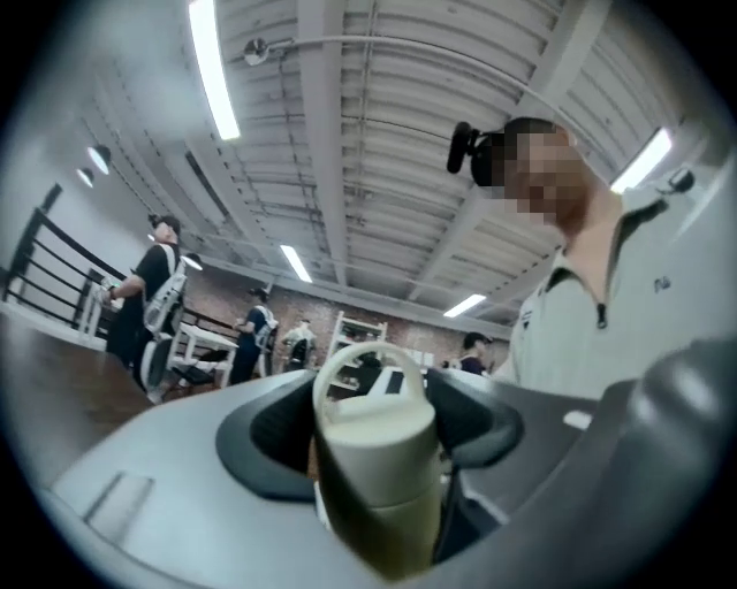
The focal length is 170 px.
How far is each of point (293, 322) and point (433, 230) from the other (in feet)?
12.15

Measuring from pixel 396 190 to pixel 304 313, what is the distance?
3.51m

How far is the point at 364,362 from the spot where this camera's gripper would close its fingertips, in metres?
3.42

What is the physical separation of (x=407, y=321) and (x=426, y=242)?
2374 mm

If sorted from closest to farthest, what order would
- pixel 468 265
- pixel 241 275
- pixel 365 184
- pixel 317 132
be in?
pixel 317 132
pixel 365 184
pixel 468 265
pixel 241 275

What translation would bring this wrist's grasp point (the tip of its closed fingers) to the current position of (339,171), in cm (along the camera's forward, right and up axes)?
(160.9, -36.2, 139.9)

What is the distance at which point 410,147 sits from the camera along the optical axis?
4.530 ft

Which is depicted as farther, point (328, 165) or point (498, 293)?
point (498, 293)

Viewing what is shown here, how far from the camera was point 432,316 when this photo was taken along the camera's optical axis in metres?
4.42

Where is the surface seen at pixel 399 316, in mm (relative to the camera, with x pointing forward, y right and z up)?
(4387, 731, -669)

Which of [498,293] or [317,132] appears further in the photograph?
[498,293]

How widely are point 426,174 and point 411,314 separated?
340.4cm

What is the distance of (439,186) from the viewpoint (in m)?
1.69

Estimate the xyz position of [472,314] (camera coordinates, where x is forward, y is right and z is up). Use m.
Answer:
(4.059, 2.617, -0.609)

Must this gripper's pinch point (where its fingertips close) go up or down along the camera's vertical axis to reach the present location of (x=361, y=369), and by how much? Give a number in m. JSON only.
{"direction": "down", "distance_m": 1.477}

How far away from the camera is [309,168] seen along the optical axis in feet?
5.94

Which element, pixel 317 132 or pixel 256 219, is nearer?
pixel 317 132

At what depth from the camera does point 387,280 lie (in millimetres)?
3895

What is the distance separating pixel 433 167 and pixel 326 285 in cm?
339.2

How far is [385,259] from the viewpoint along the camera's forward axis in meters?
3.28

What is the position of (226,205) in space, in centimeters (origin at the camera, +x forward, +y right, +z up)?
(220.8, -238.0, 141.8)

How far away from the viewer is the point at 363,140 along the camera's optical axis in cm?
141.1

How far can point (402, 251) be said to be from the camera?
2.92 metres

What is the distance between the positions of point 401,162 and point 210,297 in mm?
5438

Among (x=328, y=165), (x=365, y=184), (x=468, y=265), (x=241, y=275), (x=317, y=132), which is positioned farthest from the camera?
(x=241, y=275)

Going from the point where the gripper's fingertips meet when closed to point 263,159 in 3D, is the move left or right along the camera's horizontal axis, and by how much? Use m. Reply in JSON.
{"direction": "left", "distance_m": 1.403}

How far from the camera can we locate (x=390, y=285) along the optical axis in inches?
162.57
